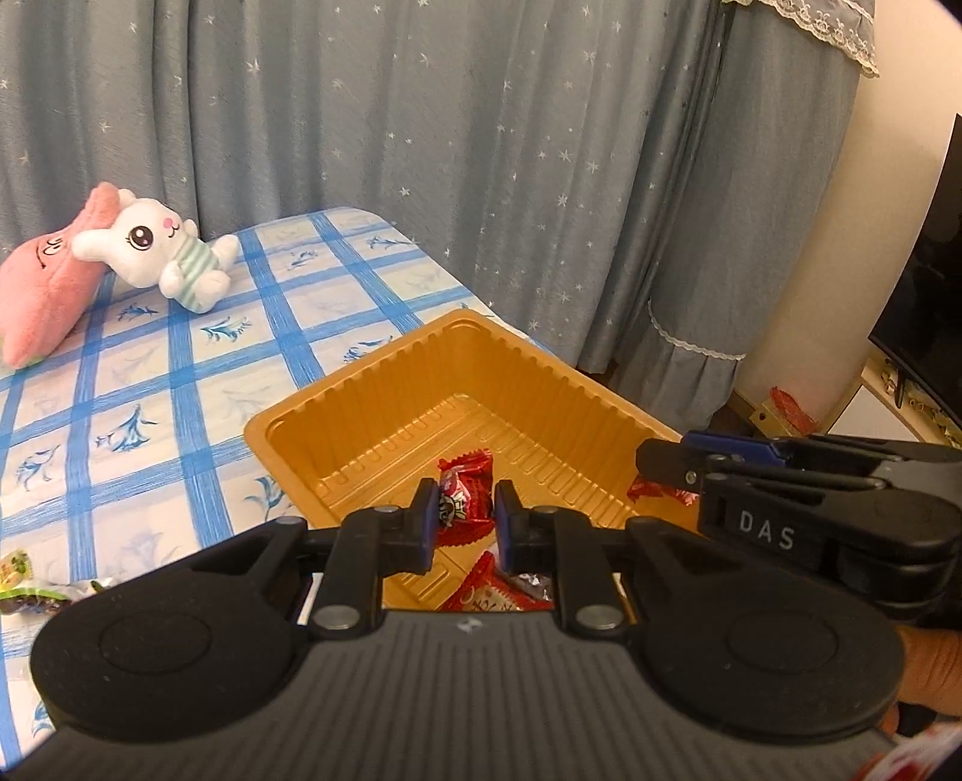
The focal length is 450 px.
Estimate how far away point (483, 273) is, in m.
1.149
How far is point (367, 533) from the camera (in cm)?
8.9
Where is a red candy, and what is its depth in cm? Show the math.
Position in the image: (466, 478)
Edges: (465, 453), (465, 543)
Apparent span = 543 - 453 = 90 px
Physical span ≈ 3.1 cm
Depth = focal length * physical span / apparent span = 450 * 3.1 / 90 = 15.5 cm
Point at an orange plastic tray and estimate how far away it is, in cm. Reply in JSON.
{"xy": [459, 383], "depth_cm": 38.9}
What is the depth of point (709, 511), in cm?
12.5
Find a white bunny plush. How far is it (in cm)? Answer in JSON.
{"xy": [148, 245], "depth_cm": 35.6}
